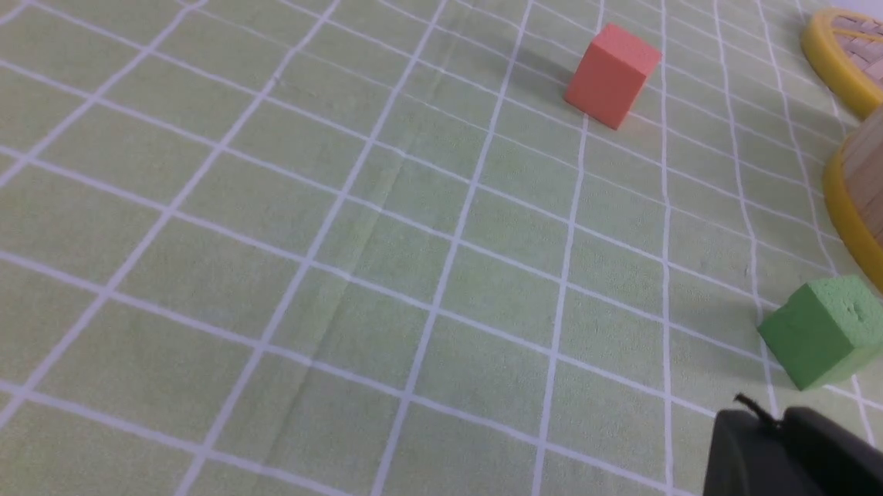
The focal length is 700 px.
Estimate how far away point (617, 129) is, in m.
0.412
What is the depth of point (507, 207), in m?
0.329
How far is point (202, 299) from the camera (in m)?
0.240
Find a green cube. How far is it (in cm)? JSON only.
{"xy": [831, 328], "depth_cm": 29.8}
